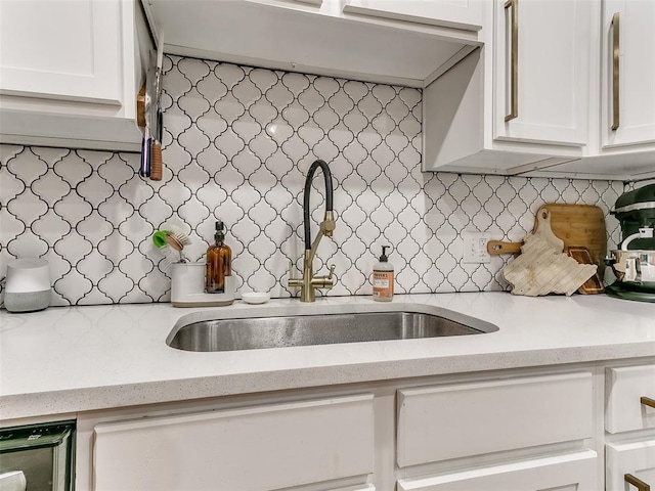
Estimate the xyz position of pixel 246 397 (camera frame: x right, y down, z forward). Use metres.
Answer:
(-0.13, 0.25, 0.65)

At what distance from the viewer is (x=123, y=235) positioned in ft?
3.92

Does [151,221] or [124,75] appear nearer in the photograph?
[124,75]

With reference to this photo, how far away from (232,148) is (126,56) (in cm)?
46

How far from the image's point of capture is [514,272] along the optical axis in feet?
4.99

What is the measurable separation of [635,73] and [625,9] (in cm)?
20

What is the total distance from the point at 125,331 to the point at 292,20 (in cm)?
88

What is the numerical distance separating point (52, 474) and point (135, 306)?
66cm

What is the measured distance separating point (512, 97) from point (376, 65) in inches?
17.8

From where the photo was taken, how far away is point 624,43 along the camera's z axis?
1.25 meters

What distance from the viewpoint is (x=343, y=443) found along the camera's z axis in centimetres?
68

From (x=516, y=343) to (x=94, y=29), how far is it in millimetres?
1122

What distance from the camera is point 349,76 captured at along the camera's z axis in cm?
140

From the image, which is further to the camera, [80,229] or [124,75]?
[80,229]

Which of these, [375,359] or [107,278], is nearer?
[375,359]

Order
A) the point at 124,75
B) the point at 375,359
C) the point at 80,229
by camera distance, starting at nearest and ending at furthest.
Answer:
the point at 375,359, the point at 124,75, the point at 80,229

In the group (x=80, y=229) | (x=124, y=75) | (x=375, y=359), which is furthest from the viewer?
(x=80, y=229)

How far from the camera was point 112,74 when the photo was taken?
86 cm

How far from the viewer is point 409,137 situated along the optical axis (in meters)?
1.49

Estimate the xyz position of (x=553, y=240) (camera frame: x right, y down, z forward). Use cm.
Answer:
(91, -2, 158)

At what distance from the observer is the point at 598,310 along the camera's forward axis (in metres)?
1.19

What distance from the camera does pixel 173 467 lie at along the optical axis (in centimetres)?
60

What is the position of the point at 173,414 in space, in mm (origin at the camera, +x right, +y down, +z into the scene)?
(-241, 265, 612)
